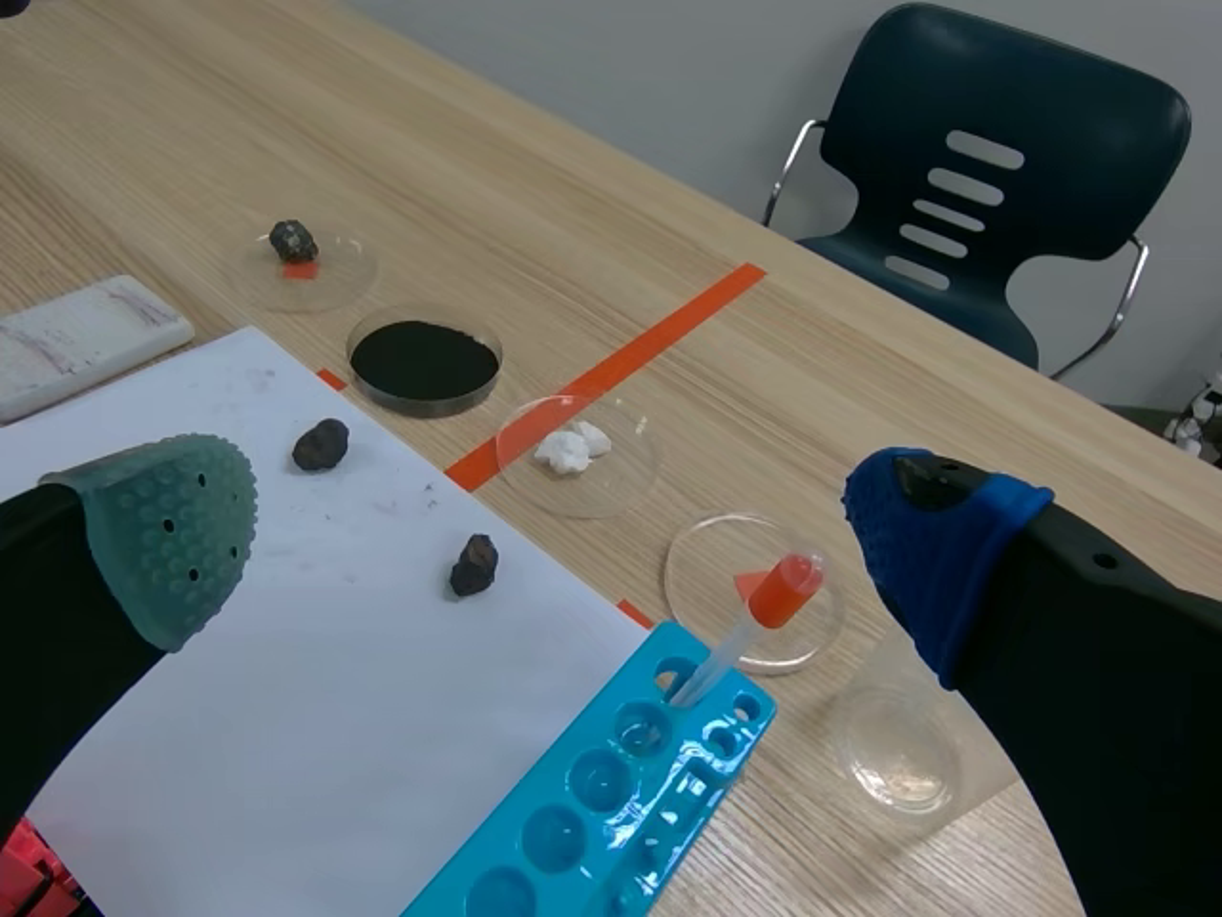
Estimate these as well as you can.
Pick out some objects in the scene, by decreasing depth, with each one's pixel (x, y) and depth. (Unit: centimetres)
dark green chair: [974, 149]; 108.1 cm
clear petri dish: [346, 266]; 49.8 cm
dark rock: [293, 243]; 47.7 cm
clear petri dish: [415, 360]; 44.3 cm
black powder: [411, 360]; 44.3 cm
white cotton ball: [596, 440]; 42.2 cm
clear petri dish: [619, 478]; 41.7 cm
white cotton ball: [566, 451]; 40.7 cm
clear petri dish: [713, 566]; 38.9 cm
dark rock: [323, 446]; 37.1 cm
dark rock: [474, 572]; 34.2 cm
white paper sheet: [388, 658]; 32.2 cm
clear petri dish: [890, 746]; 29.4 cm
clear plastic cup: [915, 747]; 28.3 cm
blue test tube rack: [606, 816]; 22.6 cm
plastic tube with orange cap: [797, 577]; 19.2 cm

